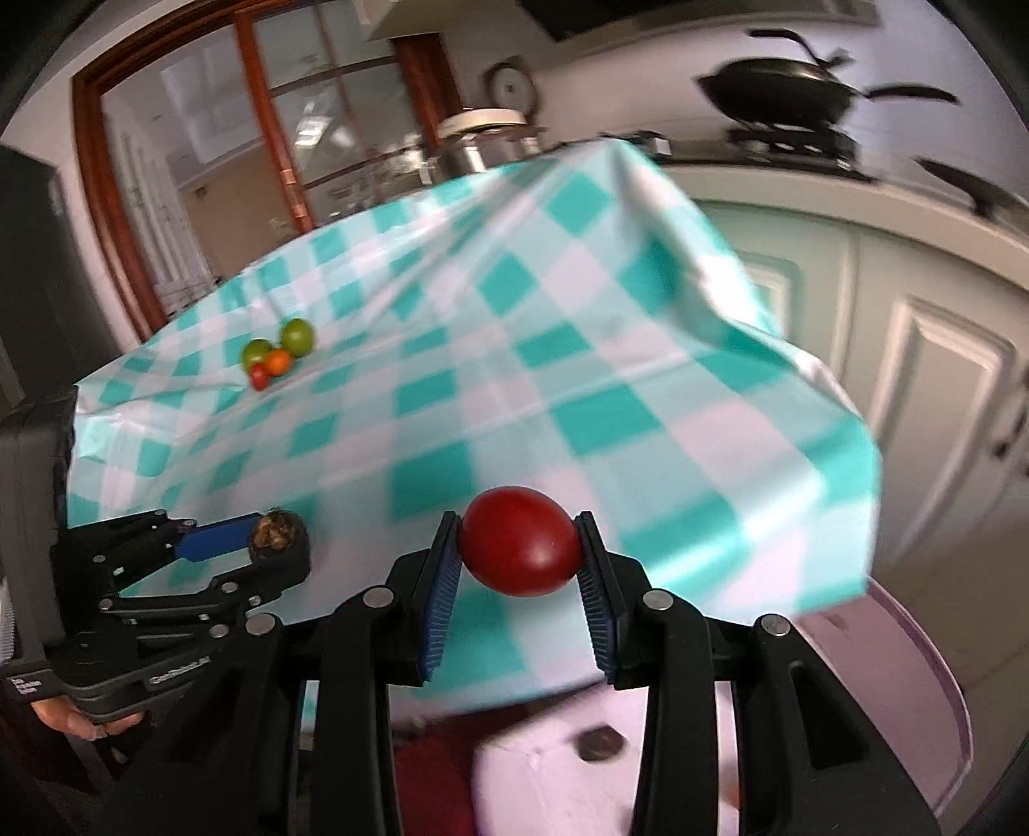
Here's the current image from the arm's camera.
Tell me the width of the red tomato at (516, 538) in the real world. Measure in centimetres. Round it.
3 cm
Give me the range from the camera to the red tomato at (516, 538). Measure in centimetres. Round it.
11 cm
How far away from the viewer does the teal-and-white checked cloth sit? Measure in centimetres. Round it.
36 cm
